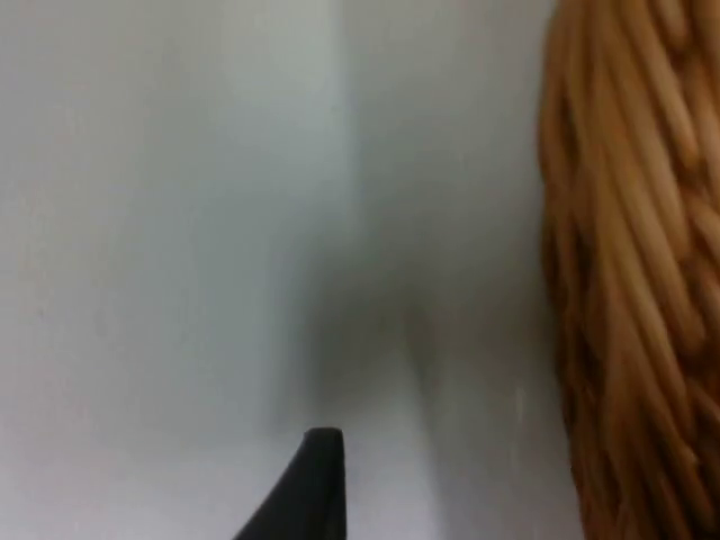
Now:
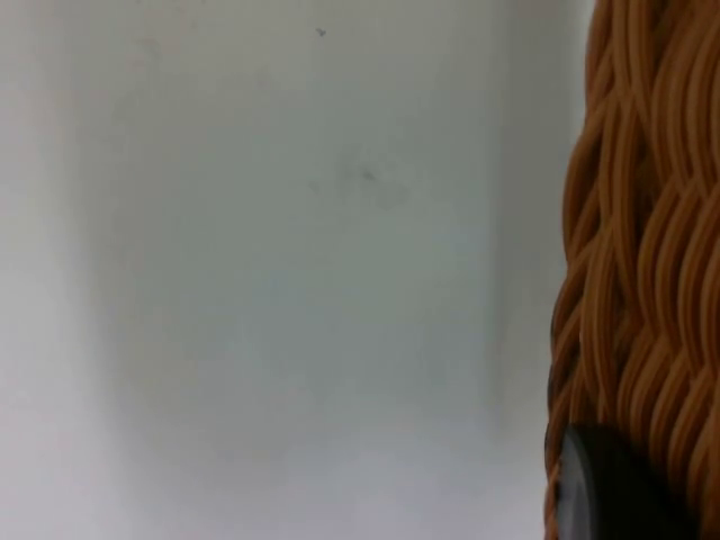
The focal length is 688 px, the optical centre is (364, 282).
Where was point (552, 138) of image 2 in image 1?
out of view
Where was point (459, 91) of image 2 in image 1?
out of view
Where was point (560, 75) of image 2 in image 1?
out of view
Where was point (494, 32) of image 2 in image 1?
out of view
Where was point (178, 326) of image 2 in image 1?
out of view
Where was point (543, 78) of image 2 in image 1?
out of view
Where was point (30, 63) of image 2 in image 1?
out of view
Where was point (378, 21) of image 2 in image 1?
out of view
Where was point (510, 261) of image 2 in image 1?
out of view
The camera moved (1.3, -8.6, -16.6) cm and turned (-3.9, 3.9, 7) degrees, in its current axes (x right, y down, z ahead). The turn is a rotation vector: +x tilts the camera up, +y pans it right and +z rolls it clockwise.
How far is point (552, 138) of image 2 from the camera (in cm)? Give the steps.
Same point in image 1: out of view, so can't triangulate
Estimated depth ≈ 32.3 cm
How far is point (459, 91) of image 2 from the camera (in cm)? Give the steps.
Same point in image 1: out of view, so can't triangulate
Estimated depth ≈ 30.1 cm
